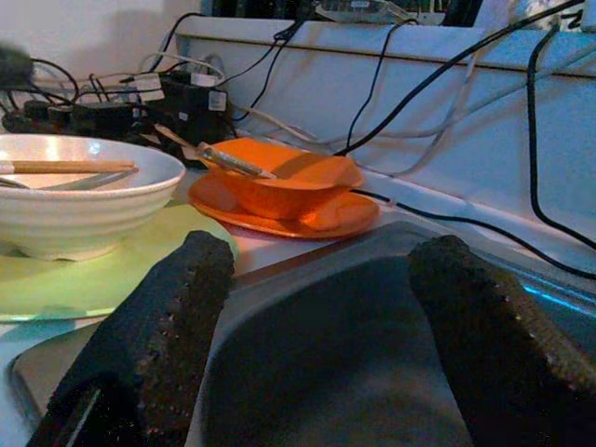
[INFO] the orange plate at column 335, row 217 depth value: 16.3in
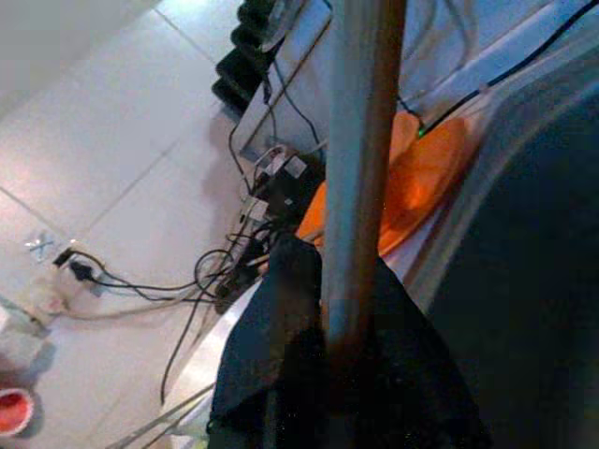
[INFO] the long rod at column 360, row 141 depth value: 2.2in
